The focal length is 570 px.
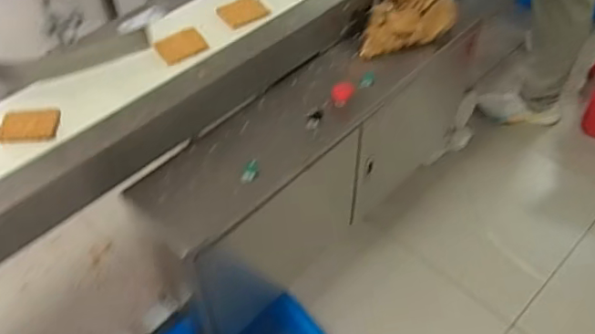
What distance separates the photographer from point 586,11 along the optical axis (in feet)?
5.573

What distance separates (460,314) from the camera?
1641 mm

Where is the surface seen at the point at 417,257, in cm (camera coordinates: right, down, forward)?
(35.2, 26.5, 167.9)

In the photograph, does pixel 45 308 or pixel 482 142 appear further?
pixel 482 142

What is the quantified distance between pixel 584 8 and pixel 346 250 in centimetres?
100.3

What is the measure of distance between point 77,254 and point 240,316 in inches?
26.13

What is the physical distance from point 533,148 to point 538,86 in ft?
0.713

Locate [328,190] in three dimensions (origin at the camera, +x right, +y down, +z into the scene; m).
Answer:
(0.088, 0.066, 1.622)

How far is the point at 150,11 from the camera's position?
1.205 metres

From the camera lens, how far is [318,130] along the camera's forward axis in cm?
112.2

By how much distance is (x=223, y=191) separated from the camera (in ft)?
3.427

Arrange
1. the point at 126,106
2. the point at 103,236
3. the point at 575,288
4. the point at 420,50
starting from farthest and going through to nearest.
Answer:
the point at 103,236, the point at 575,288, the point at 420,50, the point at 126,106

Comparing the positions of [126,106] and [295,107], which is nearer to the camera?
[126,106]

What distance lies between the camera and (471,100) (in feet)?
6.388

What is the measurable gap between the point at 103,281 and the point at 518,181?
137.5cm

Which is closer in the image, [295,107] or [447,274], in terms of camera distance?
[295,107]

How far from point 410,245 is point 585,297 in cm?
48.4

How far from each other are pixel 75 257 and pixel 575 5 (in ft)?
5.509

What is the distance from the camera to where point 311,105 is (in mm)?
1170

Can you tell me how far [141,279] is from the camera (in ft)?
5.416

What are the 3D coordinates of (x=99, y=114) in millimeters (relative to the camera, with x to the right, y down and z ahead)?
(-342, -91, 975)

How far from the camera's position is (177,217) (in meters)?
1.035

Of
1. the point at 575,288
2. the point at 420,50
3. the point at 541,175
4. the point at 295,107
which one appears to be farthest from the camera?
the point at 541,175
